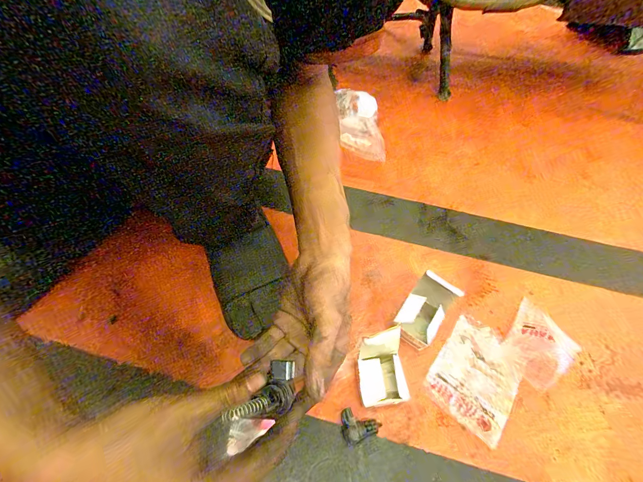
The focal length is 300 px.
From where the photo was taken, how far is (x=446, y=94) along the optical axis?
745 mm

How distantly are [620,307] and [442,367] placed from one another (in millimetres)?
327

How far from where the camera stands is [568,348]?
42.2cm

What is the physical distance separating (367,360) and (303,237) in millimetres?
196

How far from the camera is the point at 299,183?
320 mm

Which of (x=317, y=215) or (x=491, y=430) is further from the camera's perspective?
(x=491, y=430)

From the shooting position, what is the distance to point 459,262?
511mm

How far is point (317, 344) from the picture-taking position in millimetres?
234

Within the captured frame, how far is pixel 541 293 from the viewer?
496 mm

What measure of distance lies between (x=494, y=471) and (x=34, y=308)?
53.8cm

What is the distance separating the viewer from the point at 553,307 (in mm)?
482

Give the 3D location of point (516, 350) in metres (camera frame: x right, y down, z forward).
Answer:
(0.278, 0.157, 0.424)

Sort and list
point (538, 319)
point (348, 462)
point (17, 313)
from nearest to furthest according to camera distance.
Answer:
point (17, 313) < point (348, 462) < point (538, 319)

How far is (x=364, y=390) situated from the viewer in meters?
0.374

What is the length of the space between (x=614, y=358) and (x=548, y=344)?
11.1 centimetres

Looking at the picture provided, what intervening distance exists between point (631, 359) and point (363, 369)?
15.65 inches

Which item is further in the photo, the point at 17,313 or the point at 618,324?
the point at 618,324

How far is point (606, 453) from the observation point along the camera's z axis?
1.214ft

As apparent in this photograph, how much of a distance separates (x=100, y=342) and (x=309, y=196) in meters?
0.293

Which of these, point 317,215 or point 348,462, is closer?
point 317,215

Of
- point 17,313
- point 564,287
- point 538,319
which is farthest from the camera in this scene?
point 564,287

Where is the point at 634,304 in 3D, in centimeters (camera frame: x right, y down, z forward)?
(50.7, 10.2, 48.0)

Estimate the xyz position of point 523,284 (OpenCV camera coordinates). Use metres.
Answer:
(0.343, 0.074, 0.503)
